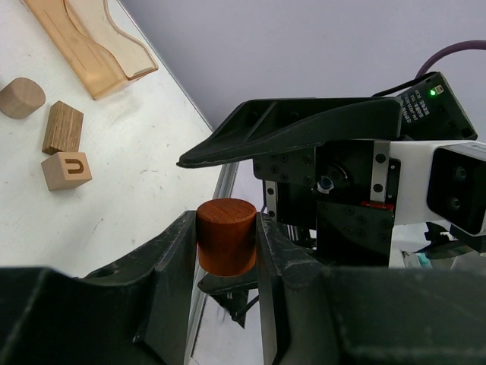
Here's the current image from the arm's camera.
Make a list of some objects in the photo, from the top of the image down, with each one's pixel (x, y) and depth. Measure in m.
- transparent orange plastic container: [105, 59]; 0.347 m
- brown wooden block: [22, 96]; 0.269 m
- brown wooden block: [63, 134]; 0.310 m
- brown wooden block: [62, 170]; 0.281 m
- brown wooden block: [225, 227]; 0.131 m

